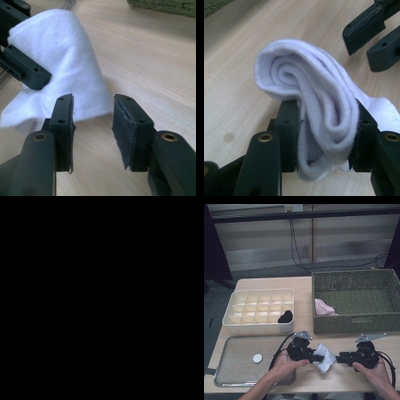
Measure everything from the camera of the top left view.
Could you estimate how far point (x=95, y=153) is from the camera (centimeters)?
about 13.8 centimeters
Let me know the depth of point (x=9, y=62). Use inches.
about 5.2 inches
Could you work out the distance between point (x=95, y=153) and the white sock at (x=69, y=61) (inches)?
about 2.9 inches
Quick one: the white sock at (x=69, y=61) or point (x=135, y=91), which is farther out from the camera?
point (x=135, y=91)
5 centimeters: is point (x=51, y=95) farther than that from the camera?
yes
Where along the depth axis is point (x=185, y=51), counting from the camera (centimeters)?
about 15.2 centimeters
